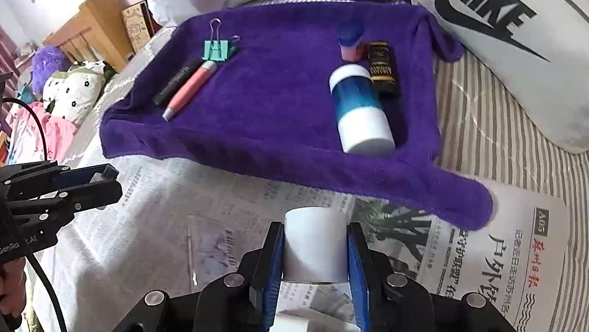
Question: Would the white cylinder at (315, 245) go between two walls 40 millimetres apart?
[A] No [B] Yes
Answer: [B]

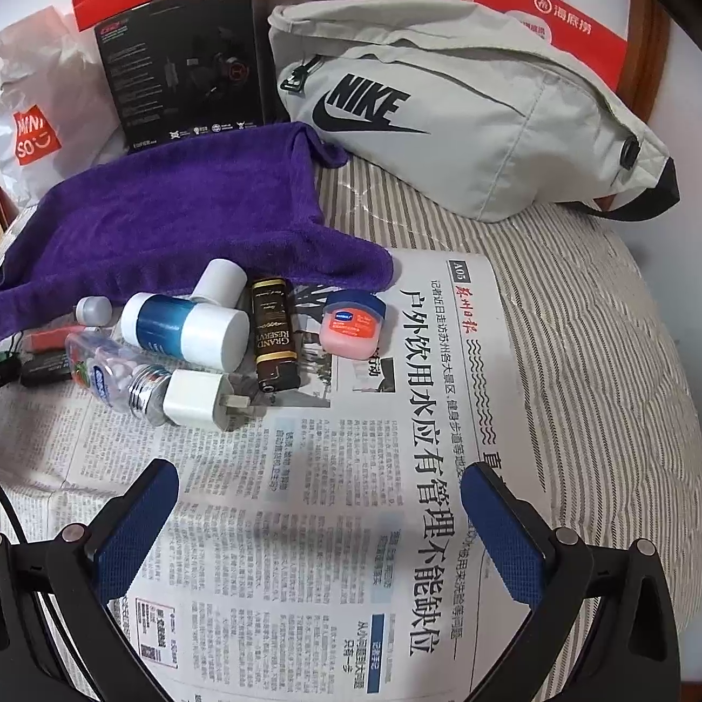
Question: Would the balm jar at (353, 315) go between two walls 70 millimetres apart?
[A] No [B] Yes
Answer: [B]

